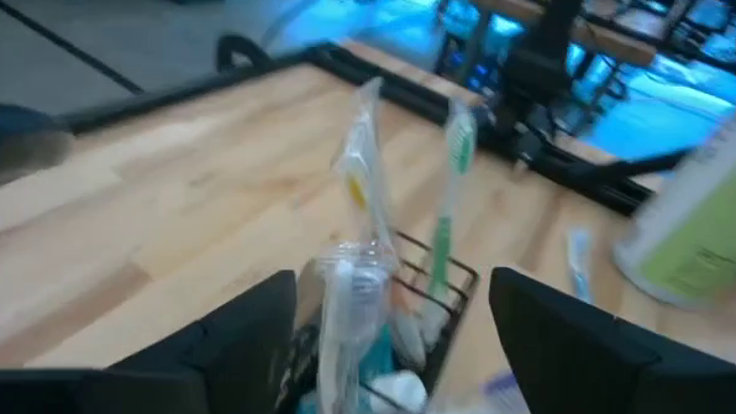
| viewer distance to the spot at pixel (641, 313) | 42cm |
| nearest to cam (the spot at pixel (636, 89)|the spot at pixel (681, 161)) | the spot at pixel (681, 161) |
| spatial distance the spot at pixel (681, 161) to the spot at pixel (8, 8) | 371cm |
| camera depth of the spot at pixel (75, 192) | 38cm |
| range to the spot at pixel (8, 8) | 262cm |
